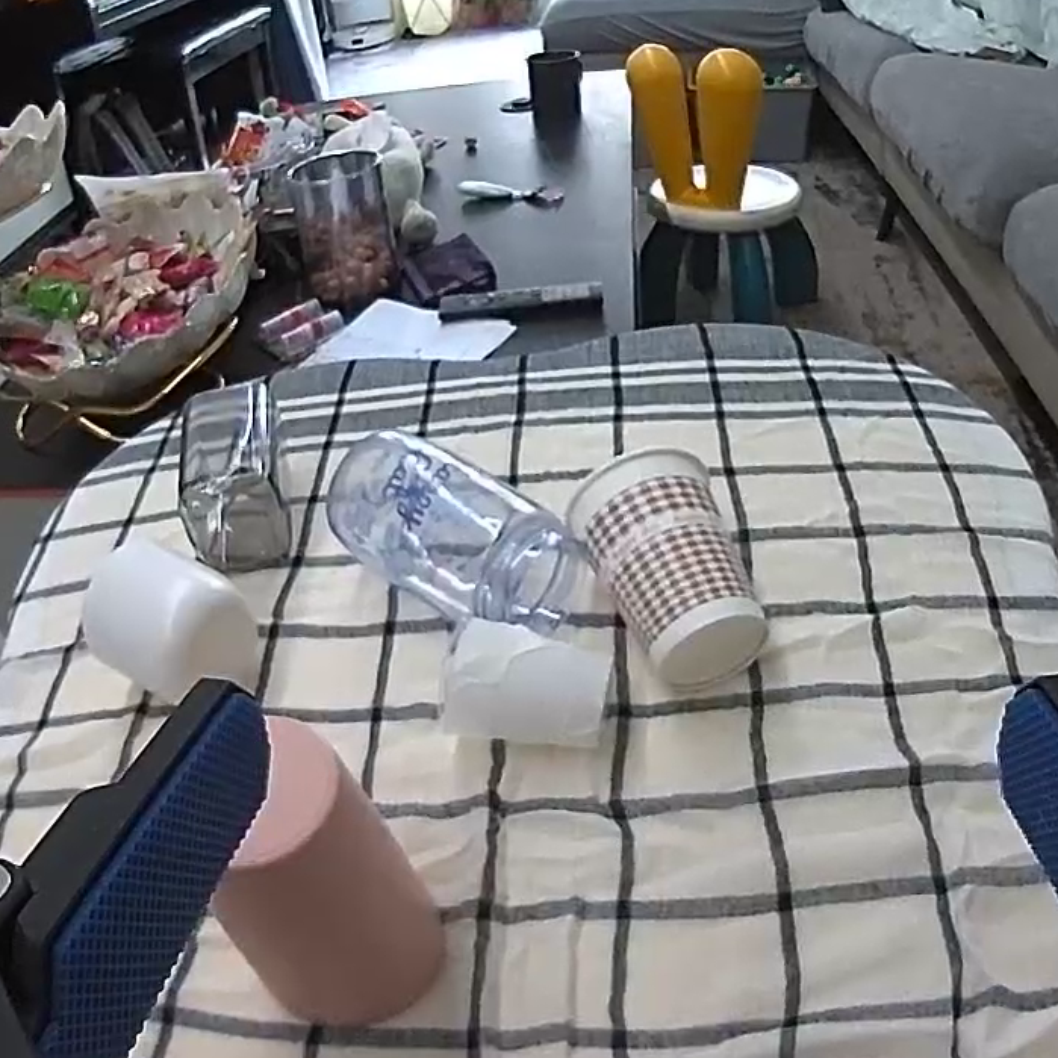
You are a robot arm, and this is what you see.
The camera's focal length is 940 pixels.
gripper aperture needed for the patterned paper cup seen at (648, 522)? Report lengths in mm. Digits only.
56

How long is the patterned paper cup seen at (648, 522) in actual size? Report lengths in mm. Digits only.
110

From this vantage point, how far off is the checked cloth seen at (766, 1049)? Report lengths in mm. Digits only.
261

